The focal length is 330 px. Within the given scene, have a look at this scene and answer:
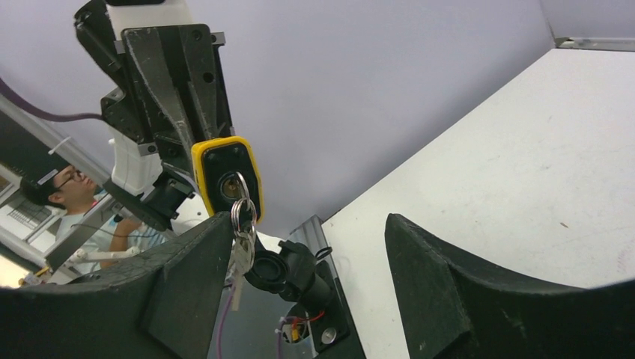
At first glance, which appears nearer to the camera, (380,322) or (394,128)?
(380,322)

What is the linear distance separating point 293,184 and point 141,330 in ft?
2.529

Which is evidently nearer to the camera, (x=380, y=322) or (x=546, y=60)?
(x=380, y=322)

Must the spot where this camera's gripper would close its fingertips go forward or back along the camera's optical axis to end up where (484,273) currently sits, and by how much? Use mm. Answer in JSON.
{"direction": "back", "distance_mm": 71}

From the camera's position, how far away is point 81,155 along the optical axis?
684 mm

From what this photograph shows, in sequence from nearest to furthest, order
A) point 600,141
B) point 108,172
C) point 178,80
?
point 178,80 → point 600,141 → point 108,172

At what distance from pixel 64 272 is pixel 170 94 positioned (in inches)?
110.30

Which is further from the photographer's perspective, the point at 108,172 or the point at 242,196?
the point at 108,172

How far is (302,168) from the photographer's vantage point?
2.712 ft

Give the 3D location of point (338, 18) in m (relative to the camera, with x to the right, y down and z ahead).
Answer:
(0.050, -0.348, 0.700)

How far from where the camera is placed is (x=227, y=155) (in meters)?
0.171

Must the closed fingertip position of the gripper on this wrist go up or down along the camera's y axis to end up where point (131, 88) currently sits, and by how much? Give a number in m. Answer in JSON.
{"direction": "up", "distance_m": 0.089}

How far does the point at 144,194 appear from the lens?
56.1cm

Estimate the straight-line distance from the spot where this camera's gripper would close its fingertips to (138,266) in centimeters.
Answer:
7.9

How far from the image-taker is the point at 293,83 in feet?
2.428

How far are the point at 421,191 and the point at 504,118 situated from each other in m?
0.237

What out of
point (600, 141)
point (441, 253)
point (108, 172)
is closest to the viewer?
point (441, 253)

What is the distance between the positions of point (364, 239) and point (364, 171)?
21.7cm

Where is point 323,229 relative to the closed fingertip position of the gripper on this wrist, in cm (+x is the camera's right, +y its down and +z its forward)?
(2.5, 11.0, 68.1)

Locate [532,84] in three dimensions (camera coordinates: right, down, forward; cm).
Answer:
(48.4, -21.1, 71.5)

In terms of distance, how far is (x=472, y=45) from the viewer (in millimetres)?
772

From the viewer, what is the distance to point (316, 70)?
0.737 metres

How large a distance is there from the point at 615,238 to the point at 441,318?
0.463m

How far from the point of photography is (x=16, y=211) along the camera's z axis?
2272mm

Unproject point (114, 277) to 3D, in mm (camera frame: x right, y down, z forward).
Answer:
(-45, 22, 73)

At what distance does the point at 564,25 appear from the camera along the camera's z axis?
750 mm

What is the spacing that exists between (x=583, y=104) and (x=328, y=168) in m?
0.532
